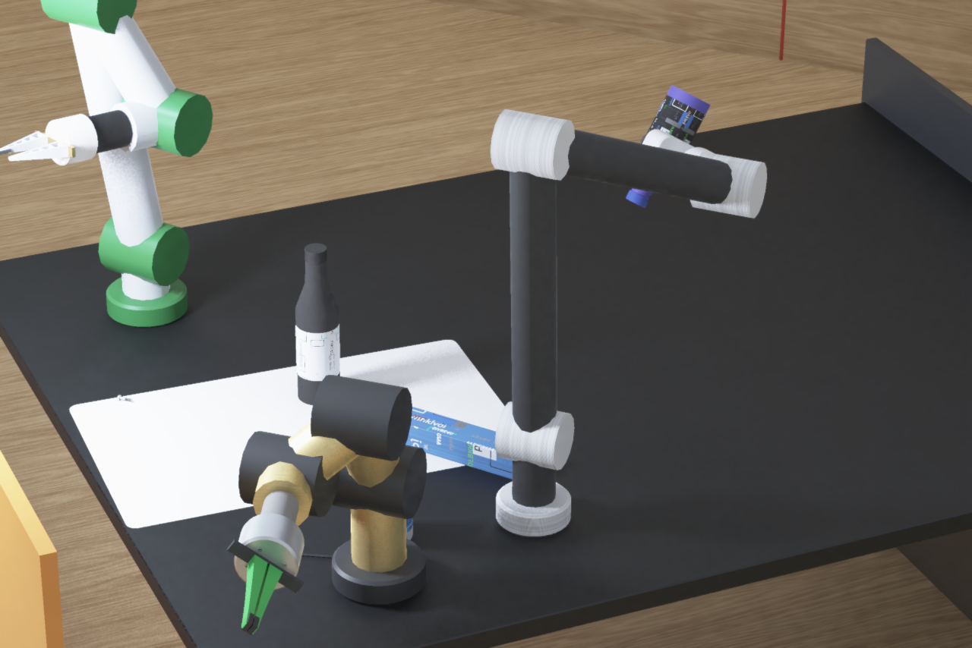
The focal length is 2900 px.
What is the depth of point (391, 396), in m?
3.439
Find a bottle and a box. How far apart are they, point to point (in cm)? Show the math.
Bottle: pixel (316, 326), depth ≈ 397.2 cm
Box: pixel (457, 441), depth ≈ 388.6 cm
Difference in the image plane ≈ 24.8 cm
Depth difference = 397.2 - 388.6 = 8.6 cm
Straight-line distance = sqrt(difference in the image plane^2 + depth difference^2) = sqrt(24.8^2 + 8.6^2) = 26.2 cm
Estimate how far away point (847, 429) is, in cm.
398.6
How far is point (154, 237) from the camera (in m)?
4.174
